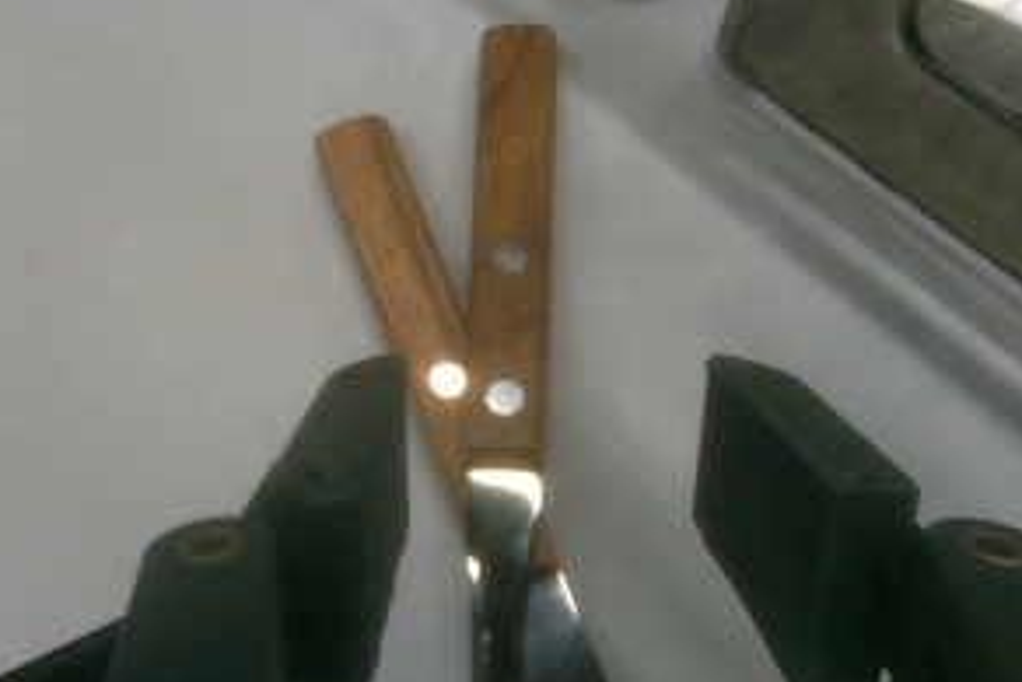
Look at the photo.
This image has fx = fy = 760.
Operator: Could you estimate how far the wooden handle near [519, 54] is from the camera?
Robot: 162 millimeters
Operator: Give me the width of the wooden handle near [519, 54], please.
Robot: 13 millimeters
